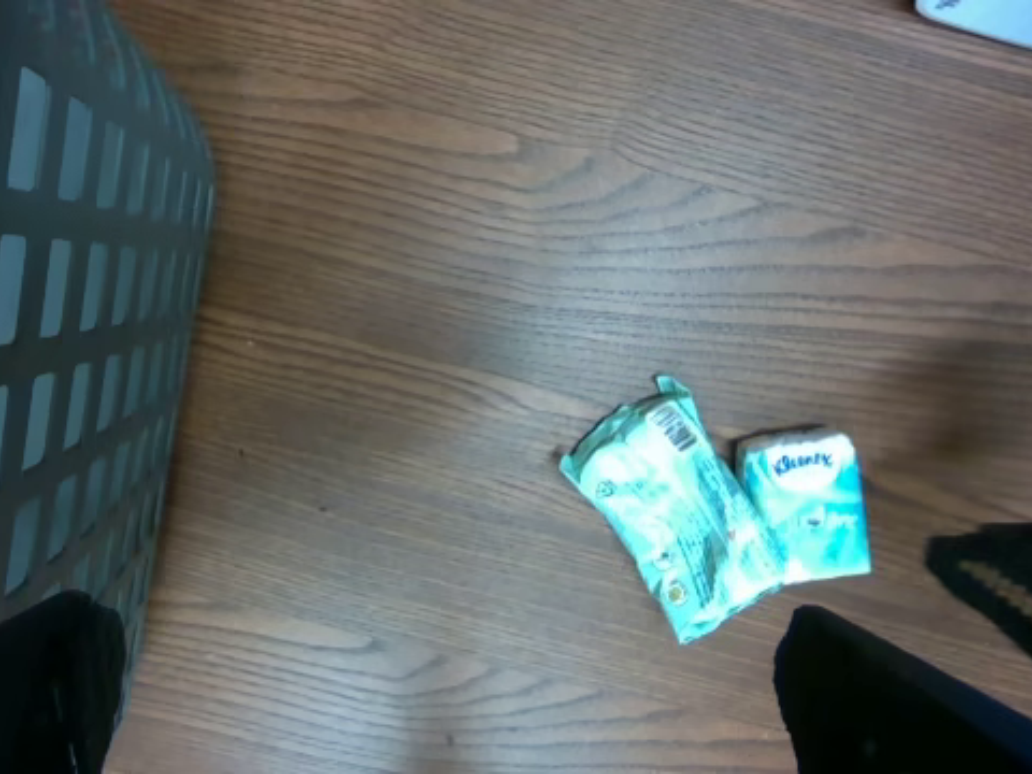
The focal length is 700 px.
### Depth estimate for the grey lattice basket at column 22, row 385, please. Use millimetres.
about 174 millimetres

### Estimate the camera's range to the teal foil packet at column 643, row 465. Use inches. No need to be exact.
about 14 inches

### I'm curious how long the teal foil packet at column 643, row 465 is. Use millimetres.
about 117 millimetres

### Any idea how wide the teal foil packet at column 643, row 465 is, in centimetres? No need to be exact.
about 6 centimetres

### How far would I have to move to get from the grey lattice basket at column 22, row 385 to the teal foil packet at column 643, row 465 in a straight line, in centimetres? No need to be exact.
about 28 centimetres

